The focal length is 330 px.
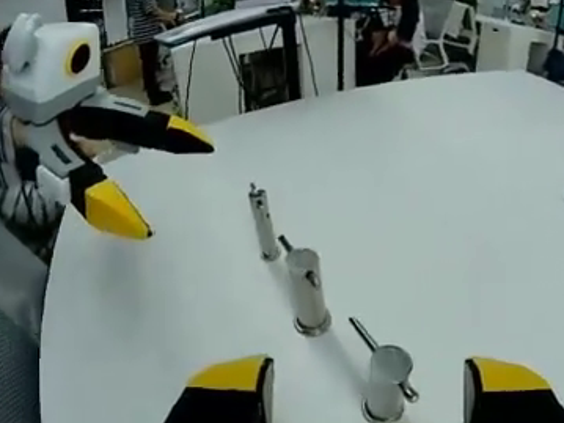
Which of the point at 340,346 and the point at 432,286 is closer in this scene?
the point at 340,346

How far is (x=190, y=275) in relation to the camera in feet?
0.928

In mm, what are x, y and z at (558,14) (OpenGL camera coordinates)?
(2720, 2128, -2094)

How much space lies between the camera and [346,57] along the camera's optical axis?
1.978m

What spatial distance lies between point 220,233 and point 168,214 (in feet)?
0.266

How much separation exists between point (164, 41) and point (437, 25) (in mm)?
2381

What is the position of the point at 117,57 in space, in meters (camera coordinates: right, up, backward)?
(-2.410, 2.088, -3.891)

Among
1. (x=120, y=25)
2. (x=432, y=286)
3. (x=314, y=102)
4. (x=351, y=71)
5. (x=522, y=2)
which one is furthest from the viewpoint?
(x=120, y=25)

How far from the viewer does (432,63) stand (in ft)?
7.026

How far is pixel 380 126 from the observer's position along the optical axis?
471mm

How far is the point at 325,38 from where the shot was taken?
74.07 inches

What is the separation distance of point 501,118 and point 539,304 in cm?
40.7

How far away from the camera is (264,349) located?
0.709 feet

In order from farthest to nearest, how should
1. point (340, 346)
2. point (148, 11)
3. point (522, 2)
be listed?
1. point (522, 2)
2. point (148, 11)
3. point (340, 346)

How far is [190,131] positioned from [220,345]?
0.561 feet

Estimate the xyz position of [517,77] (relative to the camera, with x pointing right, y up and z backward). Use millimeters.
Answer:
(628, 381, -694)

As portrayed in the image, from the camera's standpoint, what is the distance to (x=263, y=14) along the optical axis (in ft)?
1.744

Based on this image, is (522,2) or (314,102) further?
(522,2)

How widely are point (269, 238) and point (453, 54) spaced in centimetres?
362.1

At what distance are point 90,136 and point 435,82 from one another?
681mm

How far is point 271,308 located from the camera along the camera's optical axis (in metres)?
0.244

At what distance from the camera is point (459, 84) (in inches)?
24.97
